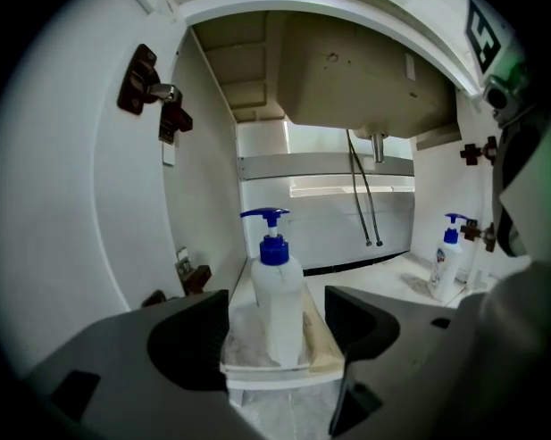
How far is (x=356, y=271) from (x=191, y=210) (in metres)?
0.394

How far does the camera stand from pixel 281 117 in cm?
45.1

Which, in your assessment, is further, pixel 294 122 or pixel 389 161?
pixel 389 161

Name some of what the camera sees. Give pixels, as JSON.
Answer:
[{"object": "board", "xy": [326, 348]}]

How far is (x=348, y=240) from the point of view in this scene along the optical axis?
1.821ft

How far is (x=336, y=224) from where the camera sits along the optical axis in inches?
21.42

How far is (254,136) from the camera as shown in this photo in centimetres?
47.1

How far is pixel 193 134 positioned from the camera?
167 millimetres

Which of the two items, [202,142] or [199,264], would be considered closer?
[199,264]

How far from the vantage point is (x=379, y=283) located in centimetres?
25.0

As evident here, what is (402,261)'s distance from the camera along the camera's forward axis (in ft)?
1.008

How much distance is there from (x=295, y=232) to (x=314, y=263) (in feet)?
0.573

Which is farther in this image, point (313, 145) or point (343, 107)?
point (313, 145)

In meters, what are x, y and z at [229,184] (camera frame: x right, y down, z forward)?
(-0.125, -0.098, 0.355)

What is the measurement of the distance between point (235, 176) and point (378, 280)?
501mm

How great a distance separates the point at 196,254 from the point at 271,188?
400mm

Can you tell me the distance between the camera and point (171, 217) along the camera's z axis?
0.399 feet

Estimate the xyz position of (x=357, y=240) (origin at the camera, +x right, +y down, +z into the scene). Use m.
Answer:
(0.376, 0.094, 0.555)
